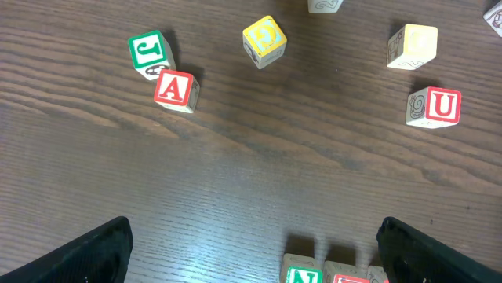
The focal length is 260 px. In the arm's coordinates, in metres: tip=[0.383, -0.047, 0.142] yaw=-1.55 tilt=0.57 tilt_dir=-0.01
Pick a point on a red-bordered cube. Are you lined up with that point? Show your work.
Red-bordered cube: pixel (178, 87)
Going straight down, the gripper lands at: (248, 194)
Error right in the picture ≈ -0.063 m
Error up in the picture ≈ 0.093 m
Picture right, in the arm's axes = (cos(yaw), sin(yaw)) = (cos(-1.55), sin(-1.55)) = (0.021, -1.000)
Picture up, in the arm's axes = (-sin(yaw), cos(yaw)) = (1.000, 0.021)
Move = error right × picture right + error up × picture up = -0.063 × (0.021, -1.000) + 0.093 × (1.000, 0.021) = (0.092, 0.065) m
Goal = tip + move = (0.383, -0.047) + (0.092, 0.065) = (0.475, 0.018) m
Length of the move = √(0.092² + 0.065²) = 0.113 m
Lined up (within 0.02 m)? 0.113 ≥ 0.02, so no
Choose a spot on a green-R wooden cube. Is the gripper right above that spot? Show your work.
Green-R wooden cube: pixel (149, 44)
Going straight down, the gripper lands at: (248, 194)
Error right in the picture ≈ -0.091 m
Error up in the picture ≈ 0.133 m
Picture right, in the arm's axes = (cos(yaw), sin(yaw)) = (cos(-1.55), sin(-1.55)) = (0.021, -1.000)
Picture up, in the arm's axes = (-sin(yaw), cos(yaw)) = (1.000, 0.021)
Move = error right × picture right + error up × picture up = -0.091 × (0.021, -1.000) + 0.133 × (1.000, 0.021) = (0.131, 0.094) m
Goal = tip + move = (0.383, -0.047) + (0.131, 0.094) = (0.514, 0.047) m
Length of the move = √(0.131² + 0.094²) = 0.161 m
Lined up (within 0.02 m)? 0.161 ≥ 0.02, so no
